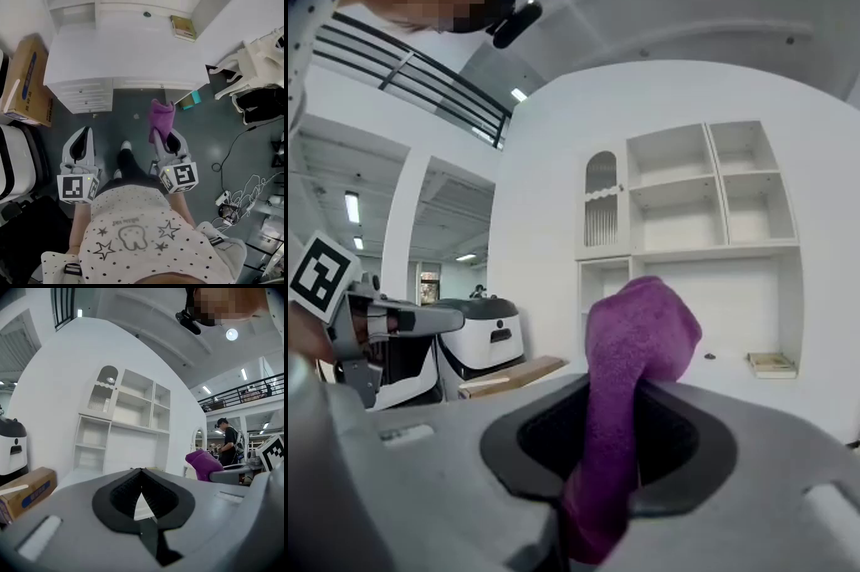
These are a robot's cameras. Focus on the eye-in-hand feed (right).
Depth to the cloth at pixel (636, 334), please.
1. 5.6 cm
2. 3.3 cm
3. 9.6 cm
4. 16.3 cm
3

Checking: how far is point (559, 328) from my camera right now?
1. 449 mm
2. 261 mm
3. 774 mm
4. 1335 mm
4

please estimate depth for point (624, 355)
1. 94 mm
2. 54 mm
1

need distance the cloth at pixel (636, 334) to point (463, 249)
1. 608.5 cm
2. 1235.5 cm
1

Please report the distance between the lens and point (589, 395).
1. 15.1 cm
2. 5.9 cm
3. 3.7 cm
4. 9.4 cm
4

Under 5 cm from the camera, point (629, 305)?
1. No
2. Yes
1

